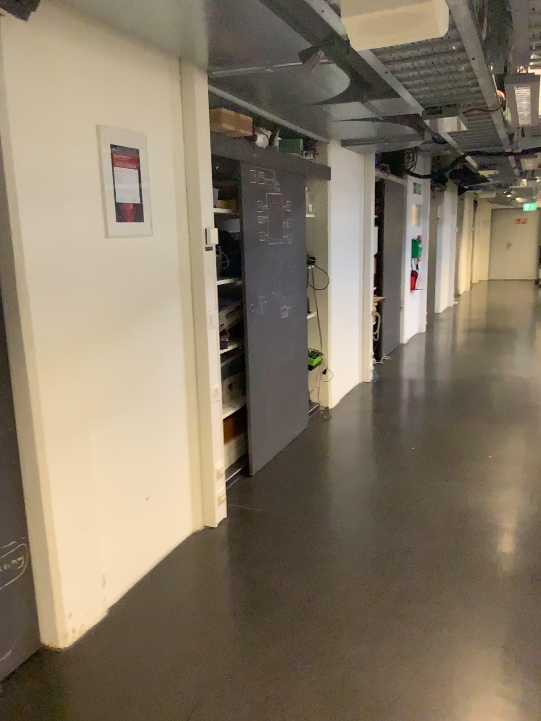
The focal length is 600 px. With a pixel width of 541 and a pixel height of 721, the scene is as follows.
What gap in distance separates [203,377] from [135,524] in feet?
2.54

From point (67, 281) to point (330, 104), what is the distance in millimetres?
1928

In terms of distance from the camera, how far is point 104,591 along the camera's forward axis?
95.4 inches

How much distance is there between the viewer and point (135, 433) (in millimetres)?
2596

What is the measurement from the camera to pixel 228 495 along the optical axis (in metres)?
3.55

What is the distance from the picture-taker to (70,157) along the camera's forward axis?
211 centimetres

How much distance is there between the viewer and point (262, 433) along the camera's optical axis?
3.99m

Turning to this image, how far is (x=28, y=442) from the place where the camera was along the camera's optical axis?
2076 mm

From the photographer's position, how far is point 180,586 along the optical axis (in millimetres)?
2596

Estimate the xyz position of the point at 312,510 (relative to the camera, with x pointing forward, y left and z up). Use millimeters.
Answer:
(3297, -225, -829)

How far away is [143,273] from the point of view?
8.44 feet

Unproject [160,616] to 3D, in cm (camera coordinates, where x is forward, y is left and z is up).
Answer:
(239, 44, -103)

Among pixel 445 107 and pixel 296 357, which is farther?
pixel 296 357

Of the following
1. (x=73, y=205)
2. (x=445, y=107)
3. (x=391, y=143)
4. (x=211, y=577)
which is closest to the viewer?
(x=73, y=205)

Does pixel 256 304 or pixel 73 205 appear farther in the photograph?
pixel 256 304

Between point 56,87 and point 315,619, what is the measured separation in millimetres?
2158

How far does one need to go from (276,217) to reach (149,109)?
1.50 metres

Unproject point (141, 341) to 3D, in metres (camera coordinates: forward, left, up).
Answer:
(2.60, 0.56, 0.08)

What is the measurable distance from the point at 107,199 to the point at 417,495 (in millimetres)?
2308

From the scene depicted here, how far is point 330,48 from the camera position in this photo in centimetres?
209

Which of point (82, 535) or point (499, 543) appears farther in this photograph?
point (499, 543)

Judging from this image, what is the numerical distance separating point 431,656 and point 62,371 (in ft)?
5.41

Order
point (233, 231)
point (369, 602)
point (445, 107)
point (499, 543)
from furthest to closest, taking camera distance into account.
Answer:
point (233, 231)
point (445, 107)
point (499, 543)
point (369, 602)
